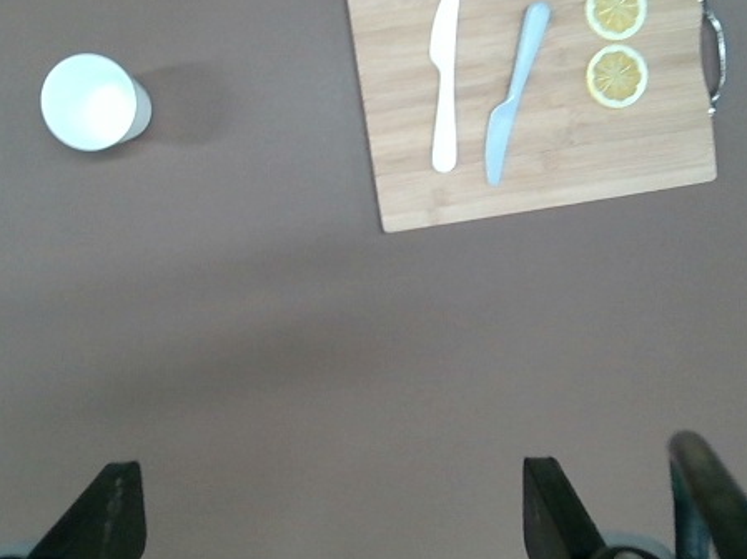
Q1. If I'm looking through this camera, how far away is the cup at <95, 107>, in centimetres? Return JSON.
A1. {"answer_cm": 52.2}

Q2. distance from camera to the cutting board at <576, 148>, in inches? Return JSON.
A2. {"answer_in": 24.0}

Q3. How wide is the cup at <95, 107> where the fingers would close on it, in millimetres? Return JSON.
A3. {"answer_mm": 81}

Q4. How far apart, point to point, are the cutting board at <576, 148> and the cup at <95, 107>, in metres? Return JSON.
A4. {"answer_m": 0.428}

